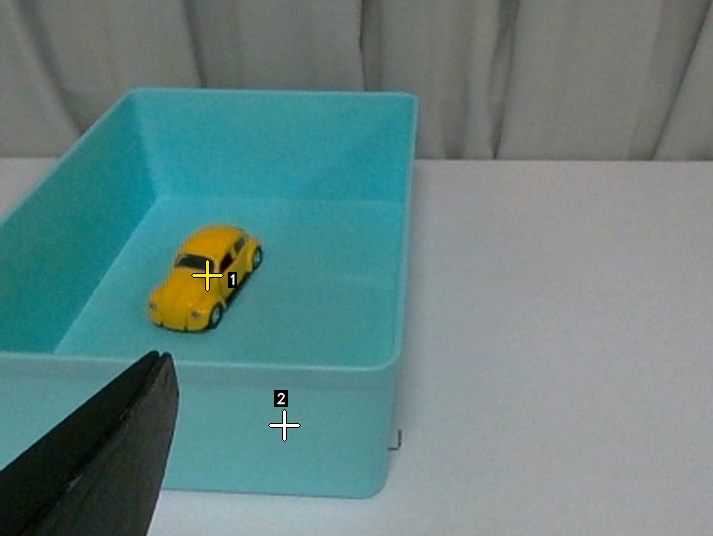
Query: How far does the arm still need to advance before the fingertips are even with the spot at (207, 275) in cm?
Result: 31.2cm along the approach axis.
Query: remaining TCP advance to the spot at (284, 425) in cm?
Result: Estimated 16.5cm.
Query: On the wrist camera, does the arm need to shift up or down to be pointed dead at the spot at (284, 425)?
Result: Go down to aim at the spot at (284, 425).
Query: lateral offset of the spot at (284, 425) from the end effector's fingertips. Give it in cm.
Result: About 5.9cm left, I think.
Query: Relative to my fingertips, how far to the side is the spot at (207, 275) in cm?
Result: 12.9cm left or so.
